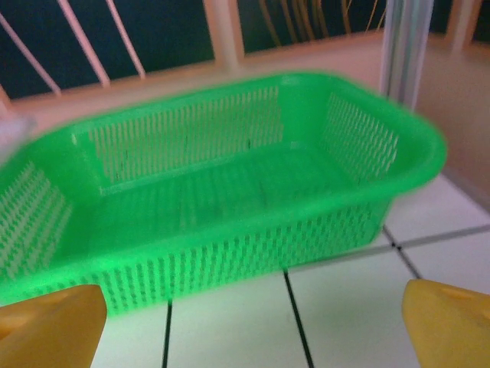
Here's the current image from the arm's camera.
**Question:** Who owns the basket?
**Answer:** I can't tell from the photo who owns the basket.

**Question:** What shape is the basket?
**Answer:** Rectangular with rounded corners

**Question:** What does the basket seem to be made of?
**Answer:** Plastic

**Question:** How far off is the green basket seen at (230, 192) from the hand's fingertips? Give it in millimetres.
**Answer:** 264 millimeters.

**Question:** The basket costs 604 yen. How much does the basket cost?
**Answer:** The basket costs 604 yen.

